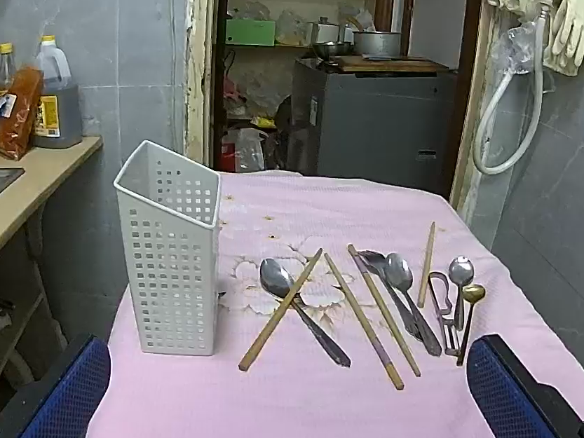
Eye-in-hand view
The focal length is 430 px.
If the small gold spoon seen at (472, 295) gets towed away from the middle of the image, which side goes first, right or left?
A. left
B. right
B

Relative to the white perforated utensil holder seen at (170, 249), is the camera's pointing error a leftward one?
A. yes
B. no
B

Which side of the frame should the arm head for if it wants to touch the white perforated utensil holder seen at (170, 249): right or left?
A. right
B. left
B

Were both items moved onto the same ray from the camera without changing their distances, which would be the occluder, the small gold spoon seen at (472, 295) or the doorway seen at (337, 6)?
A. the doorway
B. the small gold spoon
B

